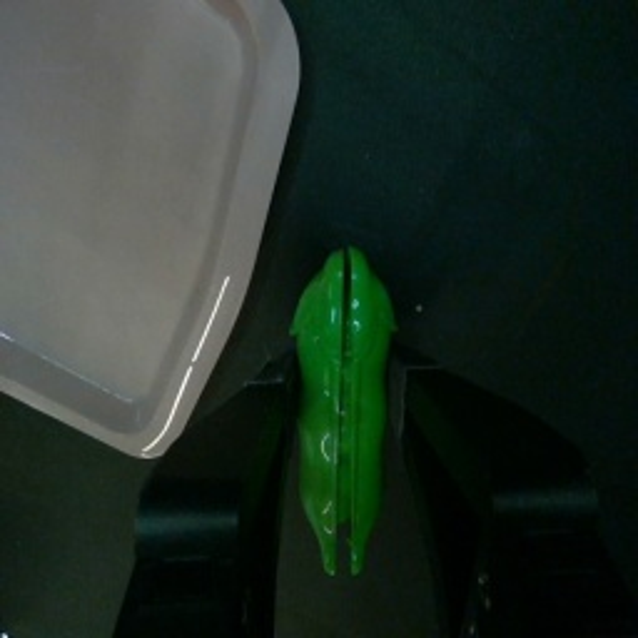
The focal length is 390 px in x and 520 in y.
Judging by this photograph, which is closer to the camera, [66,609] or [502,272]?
[502,272]

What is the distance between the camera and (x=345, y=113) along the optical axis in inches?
4.35

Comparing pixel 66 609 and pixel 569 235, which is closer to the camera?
pixel 569 235

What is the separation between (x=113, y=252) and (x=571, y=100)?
0.140m

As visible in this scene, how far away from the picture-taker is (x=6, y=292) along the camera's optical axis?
0.129 m

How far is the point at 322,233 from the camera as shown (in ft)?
0.398

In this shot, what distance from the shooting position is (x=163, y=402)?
0.140 meters

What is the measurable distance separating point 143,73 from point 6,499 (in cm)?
14.7

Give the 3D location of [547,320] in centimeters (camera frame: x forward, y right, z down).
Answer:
(12.8, 7.5, 0.1)

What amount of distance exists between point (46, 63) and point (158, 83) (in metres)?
0.031

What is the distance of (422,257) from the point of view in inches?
4.84

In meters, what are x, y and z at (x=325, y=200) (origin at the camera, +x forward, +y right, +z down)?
(0.118, 0.001, -0.026)

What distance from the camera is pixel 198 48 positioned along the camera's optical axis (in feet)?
0.343

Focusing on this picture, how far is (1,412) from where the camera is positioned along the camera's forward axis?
0.484 feet

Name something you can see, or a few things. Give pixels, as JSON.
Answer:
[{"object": "peas", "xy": [342, 412]}]

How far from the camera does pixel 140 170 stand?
0.115 meters

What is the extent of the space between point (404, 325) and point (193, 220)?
0.237 feet
